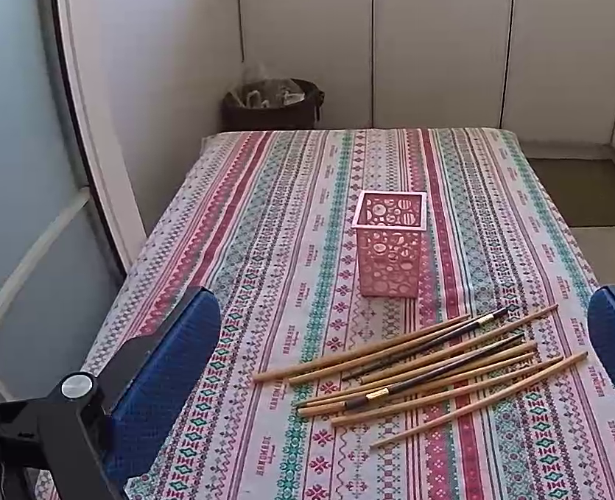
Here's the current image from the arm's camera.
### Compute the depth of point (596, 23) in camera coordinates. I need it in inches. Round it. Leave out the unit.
39

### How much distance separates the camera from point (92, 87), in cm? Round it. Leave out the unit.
47

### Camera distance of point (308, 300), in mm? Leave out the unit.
531

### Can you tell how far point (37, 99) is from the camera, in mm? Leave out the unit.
406

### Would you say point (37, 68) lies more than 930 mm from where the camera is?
No

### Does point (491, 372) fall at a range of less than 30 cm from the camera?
No

